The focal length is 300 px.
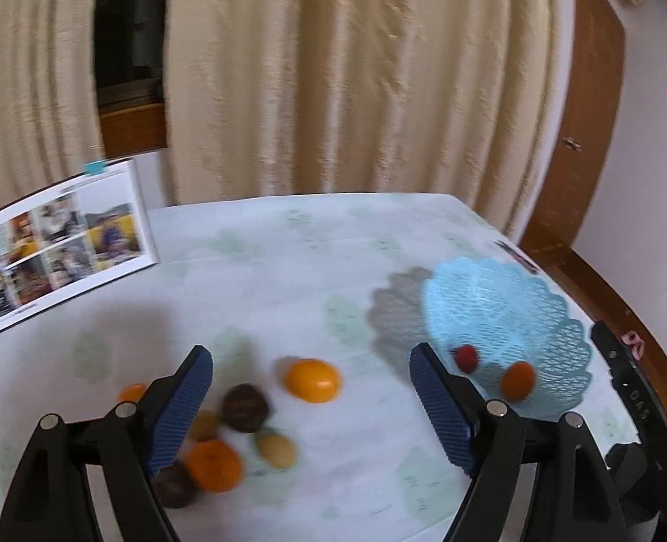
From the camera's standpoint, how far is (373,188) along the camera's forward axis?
2.432 feet

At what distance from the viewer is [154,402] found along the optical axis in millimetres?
69

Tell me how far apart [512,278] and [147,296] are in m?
0.448

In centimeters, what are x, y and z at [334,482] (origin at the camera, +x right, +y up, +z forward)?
(0.4, -15.6, 18.1)

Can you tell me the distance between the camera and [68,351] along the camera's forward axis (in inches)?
8.38

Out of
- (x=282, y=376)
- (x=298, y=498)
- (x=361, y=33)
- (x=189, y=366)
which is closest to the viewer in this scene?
(x=189, y=366)

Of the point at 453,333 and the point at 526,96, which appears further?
the point at 526,96

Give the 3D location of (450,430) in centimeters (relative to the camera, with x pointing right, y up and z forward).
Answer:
(3.5, -4.7, 7.4)

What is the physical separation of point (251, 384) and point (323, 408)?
0.063 meters

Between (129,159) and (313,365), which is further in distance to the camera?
(129,159)

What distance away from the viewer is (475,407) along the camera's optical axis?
72mm

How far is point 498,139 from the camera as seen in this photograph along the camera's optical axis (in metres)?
0.812

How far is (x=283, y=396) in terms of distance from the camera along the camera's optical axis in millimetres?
235

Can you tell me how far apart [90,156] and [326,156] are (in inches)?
20.86

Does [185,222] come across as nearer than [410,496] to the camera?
No

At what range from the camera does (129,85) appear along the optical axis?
0.531 metres

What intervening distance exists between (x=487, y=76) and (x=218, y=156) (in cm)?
78.3

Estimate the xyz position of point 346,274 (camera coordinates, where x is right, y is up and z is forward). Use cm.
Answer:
(1.7, -0.4, 37.2)

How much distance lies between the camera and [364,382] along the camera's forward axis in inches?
10.06

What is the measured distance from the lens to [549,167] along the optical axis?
119.3 cm

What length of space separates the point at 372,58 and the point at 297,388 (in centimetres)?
69.7

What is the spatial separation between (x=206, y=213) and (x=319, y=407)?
0.321m

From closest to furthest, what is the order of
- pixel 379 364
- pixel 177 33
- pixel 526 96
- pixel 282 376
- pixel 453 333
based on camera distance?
pixel 282 376, pixel 379 364, pixel 453 333, pixel 177 33, pixel 526 96
